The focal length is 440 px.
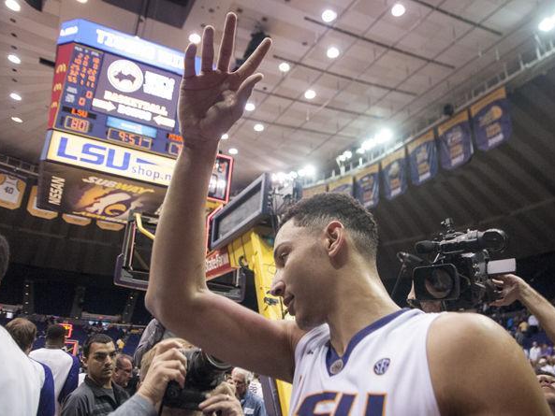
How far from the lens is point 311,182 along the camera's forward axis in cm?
1668

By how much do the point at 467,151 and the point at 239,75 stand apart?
10015mm

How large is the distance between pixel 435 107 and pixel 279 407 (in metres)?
11.7

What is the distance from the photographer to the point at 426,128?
12.5 m

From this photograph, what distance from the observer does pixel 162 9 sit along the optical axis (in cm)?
891

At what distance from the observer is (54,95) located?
6533mm

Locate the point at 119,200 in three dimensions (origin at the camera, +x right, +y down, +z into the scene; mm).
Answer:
(-2348, -111, 6503)

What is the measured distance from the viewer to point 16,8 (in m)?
9.28

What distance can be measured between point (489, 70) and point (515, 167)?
3.90 meters

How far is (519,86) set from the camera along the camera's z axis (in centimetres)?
1106

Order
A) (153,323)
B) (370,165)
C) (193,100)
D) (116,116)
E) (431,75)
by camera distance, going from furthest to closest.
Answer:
1. (370,165)
2. (431,75)
3. (116,116)
4. (153,323)
5. (193,100)

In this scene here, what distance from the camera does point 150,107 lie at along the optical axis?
6.86 m

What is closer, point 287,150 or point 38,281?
point 287,150

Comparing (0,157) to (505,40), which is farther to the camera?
(0,157)

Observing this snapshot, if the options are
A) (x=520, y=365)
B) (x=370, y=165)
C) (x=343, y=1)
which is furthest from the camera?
(x=370, y=165)

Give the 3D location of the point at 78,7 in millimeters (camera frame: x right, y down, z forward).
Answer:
(-4084, -4122, 8970)

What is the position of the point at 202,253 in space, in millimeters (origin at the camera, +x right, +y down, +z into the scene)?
(-257, 157, 1503)

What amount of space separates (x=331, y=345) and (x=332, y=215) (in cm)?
42

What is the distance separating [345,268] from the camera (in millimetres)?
1405

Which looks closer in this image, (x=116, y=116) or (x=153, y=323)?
(x=153, y=323)

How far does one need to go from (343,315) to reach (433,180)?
14829 millimetres

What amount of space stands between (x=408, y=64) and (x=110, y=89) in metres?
7.27

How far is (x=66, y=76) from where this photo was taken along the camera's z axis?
6553 millimetres
